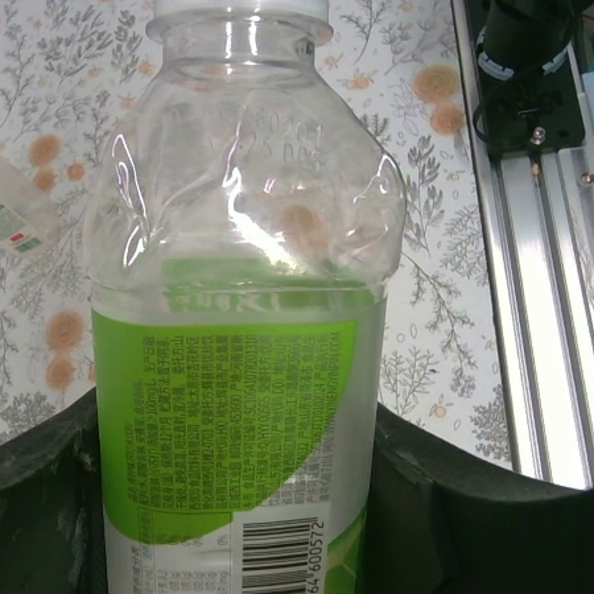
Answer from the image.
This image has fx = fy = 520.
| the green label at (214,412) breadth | 38 millimeters |
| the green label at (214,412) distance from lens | 80 millimeters |
